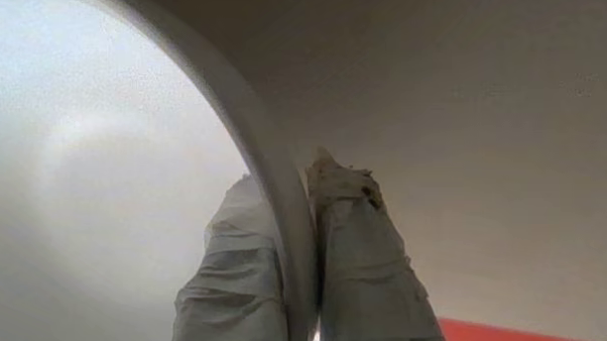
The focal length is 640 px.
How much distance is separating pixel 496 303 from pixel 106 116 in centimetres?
10.7

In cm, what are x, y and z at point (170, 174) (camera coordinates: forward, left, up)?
(16.1, 3.4, -0.1)

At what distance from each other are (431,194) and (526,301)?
0.112ft

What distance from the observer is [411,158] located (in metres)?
0.165

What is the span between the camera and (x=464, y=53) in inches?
6.31

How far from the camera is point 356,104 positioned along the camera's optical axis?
16.9cm

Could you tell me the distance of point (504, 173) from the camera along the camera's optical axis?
15.8cm

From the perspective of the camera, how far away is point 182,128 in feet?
0.515

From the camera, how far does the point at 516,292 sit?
15.9cm

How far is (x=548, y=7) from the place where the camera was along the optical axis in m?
0.155

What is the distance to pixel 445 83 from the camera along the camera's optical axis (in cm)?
16.2

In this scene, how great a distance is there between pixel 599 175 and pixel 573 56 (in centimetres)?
2.8

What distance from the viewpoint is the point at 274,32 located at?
17.5 centimetres

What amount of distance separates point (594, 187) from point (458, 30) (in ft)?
0.158

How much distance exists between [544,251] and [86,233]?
115 millimetres

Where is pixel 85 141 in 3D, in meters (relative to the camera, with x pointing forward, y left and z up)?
(0.161, 0.056, 0.007)

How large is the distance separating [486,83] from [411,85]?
18mm

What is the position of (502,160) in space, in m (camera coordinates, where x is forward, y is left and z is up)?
(0.158, -0.047, 0.002)

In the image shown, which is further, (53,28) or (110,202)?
(110,202)
